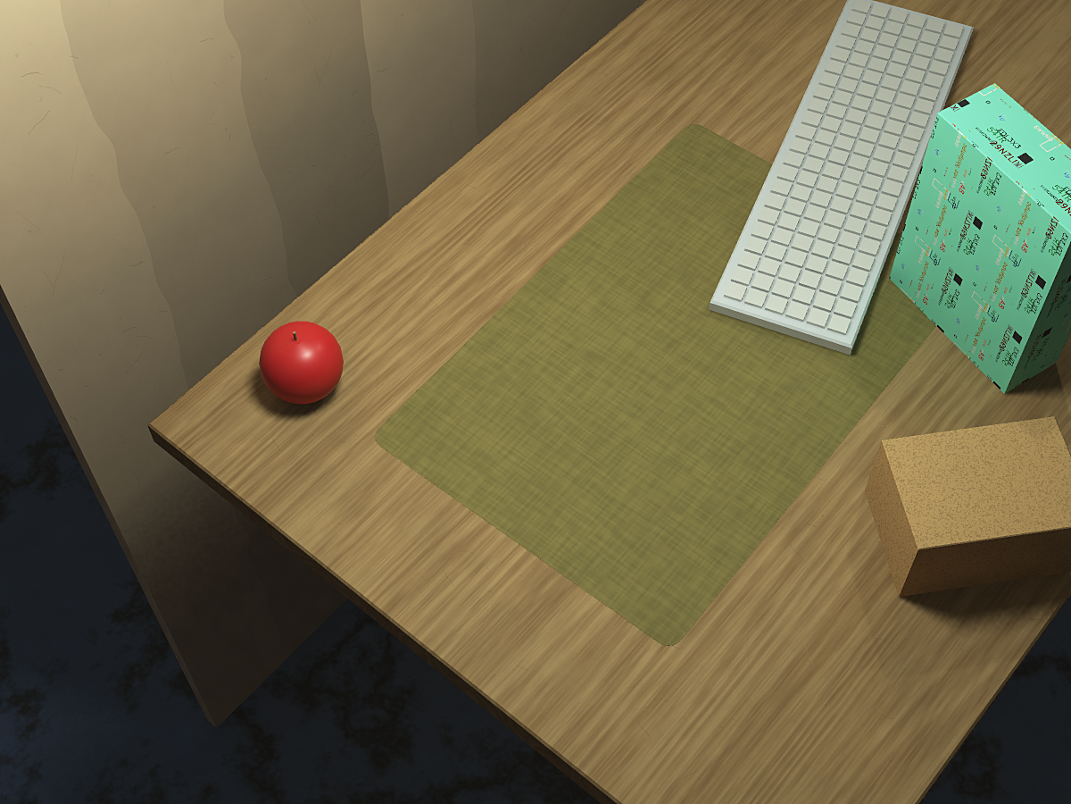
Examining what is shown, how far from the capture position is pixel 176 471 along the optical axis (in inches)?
64.50

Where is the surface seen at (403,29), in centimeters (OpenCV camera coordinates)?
(-13.3, -37.4, 152.2)

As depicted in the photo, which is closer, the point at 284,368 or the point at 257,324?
the point at 284,368

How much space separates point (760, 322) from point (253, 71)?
51.1 cm

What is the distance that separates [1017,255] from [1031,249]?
0.74 inches

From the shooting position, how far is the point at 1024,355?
1.25m

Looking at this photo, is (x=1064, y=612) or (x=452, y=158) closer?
(x=452, y=158)

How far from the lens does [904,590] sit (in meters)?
1.18

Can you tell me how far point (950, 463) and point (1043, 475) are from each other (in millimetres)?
71

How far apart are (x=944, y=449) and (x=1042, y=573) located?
0.426 feet

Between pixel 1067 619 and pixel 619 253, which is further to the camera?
pixel 1067 619

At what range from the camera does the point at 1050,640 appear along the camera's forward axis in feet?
7.00

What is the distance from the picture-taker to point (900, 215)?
138.9 cm

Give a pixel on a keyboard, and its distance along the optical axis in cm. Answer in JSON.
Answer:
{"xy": [843, 176], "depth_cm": 141.2}

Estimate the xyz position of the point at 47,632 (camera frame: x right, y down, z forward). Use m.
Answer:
(-0.696, 0.328, 2.158)

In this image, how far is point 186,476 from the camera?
1660 mm

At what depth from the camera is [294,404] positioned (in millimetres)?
1296

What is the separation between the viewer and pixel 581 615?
1182 mm
